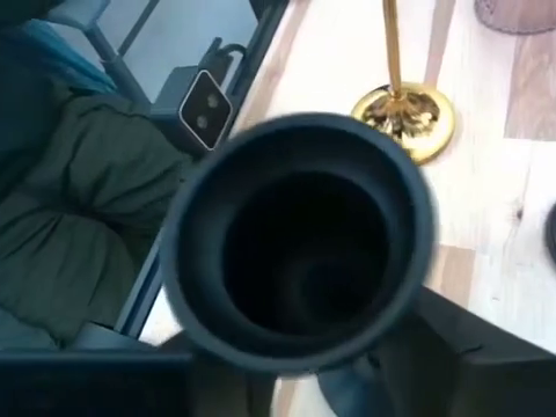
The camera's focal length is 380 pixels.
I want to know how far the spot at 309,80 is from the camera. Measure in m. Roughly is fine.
0.29 m.

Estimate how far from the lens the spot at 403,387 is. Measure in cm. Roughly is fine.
8 cm.

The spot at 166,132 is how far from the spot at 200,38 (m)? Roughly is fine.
1.76 m.

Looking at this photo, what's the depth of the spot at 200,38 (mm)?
1817 mm.

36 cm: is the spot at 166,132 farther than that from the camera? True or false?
False.

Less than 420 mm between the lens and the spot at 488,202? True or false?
True.

